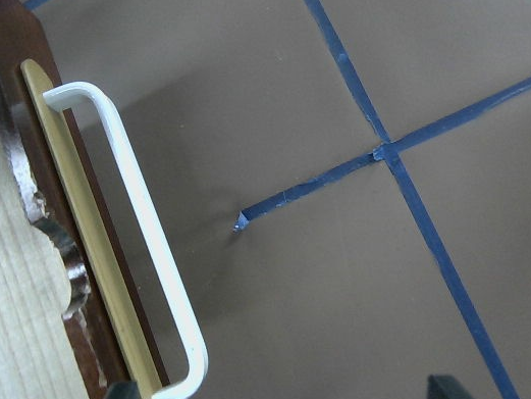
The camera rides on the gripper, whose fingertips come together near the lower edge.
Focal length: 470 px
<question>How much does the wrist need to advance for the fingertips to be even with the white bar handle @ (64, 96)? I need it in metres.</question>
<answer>0.093</answer>
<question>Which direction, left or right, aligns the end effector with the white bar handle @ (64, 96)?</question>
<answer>left</answer>
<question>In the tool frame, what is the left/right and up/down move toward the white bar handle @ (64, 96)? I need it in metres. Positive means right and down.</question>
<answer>(-0.105, -0.113)</answer>
